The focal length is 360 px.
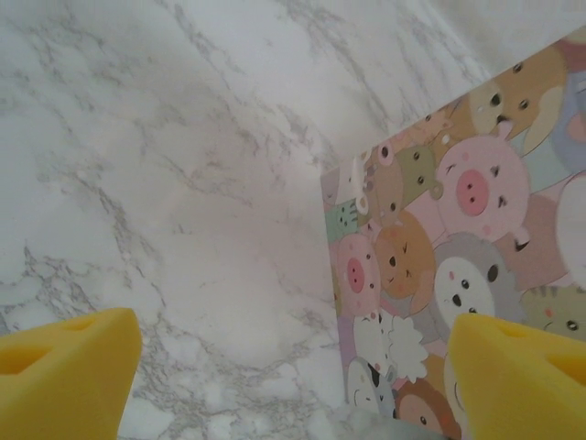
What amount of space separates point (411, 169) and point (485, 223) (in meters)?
0.07

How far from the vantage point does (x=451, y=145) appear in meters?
0.22

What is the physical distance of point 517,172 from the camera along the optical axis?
0.596 feet

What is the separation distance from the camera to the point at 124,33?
28.1 centimetres

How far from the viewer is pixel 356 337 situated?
0.988 ft

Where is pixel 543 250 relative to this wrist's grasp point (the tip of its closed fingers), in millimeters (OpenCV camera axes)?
(121, -14, 77)

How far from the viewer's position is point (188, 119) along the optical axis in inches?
11.55

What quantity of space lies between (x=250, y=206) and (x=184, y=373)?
138 millimetres

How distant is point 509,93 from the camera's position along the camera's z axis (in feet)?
0.61

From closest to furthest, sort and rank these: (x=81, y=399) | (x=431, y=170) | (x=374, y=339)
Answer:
(x=81, y=399) < (x=431, y=170) < (x=374, y=339)

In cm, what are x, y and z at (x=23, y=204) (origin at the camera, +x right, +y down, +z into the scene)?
(-17.1, -0.9, 22.6)

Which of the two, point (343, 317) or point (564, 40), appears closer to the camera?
point (564, 40)

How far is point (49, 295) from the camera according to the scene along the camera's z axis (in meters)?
0.22

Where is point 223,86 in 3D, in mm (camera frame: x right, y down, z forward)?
(-60, -118, 317)

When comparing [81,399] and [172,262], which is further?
[172,262]

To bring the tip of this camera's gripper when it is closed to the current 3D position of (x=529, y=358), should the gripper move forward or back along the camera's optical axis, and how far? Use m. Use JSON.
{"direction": "back", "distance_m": 0.029}

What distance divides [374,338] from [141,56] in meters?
0.29

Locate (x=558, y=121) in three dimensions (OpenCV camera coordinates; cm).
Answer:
(12.6, -4.6, 16.6)

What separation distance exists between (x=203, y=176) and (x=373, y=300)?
169mm

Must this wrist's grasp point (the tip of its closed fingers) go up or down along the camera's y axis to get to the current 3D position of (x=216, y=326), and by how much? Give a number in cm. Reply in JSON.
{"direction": "down", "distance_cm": 5.2}

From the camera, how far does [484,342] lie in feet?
0.26

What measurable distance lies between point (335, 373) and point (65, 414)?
0.28 m

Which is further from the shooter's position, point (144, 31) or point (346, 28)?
point (346, 28)

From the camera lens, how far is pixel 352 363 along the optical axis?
30.4 cm

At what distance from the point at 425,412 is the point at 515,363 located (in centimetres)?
20.5

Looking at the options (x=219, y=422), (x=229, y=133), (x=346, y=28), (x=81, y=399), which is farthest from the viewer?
(x=346, y=28)

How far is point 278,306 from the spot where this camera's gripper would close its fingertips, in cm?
21.0
